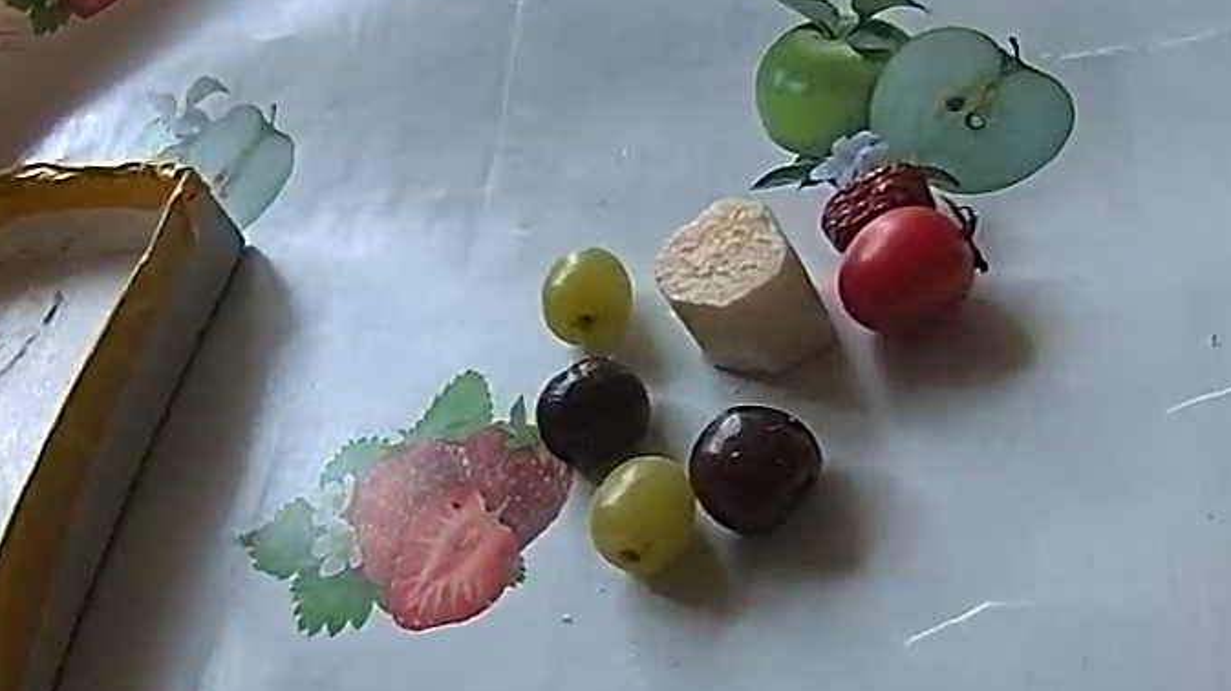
If a horizontal line swept up the image from its bottom edge, which would it touch first, the green grape located at (648, 498) or the red cherry tomato located at (913, 267)?
Answer: The green grape.
In top-left-origin pixel coordinates, is the y of the green grape located at (648, 498) minus the y of the red cherry tomato located at (913, 267) negative or positive?
Answer: Positive.
If a line-scan sensor read this frame column by column starting from the right edge, which would it capture first, the green grape located at (648, 498) or the red cherry tomato located at (913, 267)?
Answer: The red cherry tomato.
In an unmirrored copy of the camera image, which side of the green grape located at (648, 498) would the red cherry tomato located at (913, 267) appear on: left or right?
Answer: Right.
